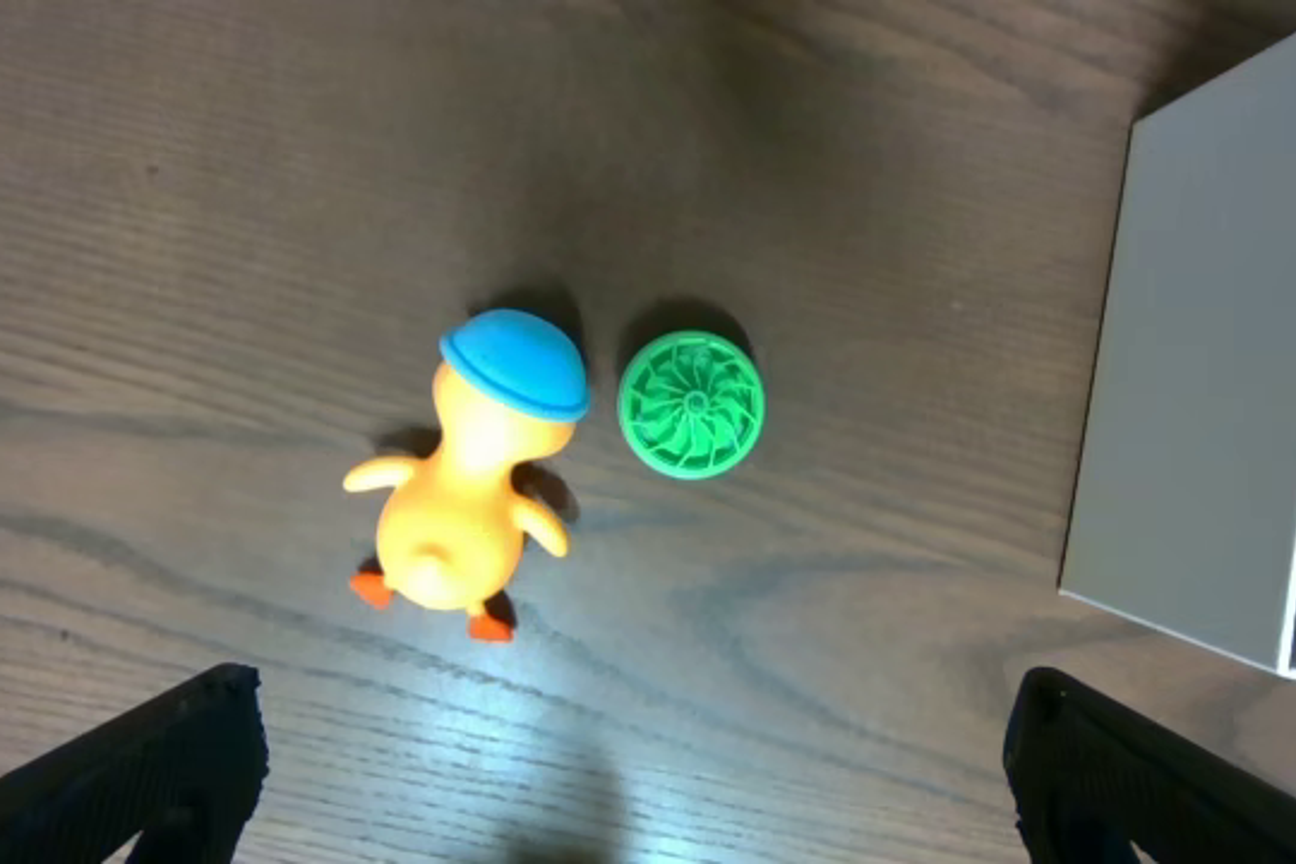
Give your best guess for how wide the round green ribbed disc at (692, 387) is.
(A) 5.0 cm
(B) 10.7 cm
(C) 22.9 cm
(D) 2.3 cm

A

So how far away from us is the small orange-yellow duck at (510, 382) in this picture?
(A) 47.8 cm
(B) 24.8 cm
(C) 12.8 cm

B

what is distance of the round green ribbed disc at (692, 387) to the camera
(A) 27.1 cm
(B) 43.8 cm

A

